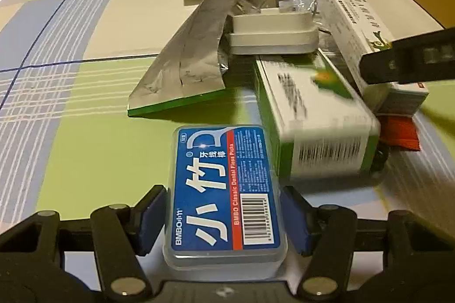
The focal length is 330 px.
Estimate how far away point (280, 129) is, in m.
0.166
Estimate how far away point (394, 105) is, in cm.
19.4
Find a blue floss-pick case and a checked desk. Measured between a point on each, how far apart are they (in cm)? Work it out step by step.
Blue floss-pick case: at (224, 198), depth ≈ 14.0 cm
Checked desk: at (12, 106), depth ≈ 24.3 cm
Difference in the image plane ≈ 19.1 cm
Depth difference = 24.3 − 14.0 = 10.3 cm
Straight-line distance = √(difference in the image plane² + depth difference²) = √(19.1² + 10.3²) = 21.7 cm
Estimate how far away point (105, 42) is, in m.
0.307
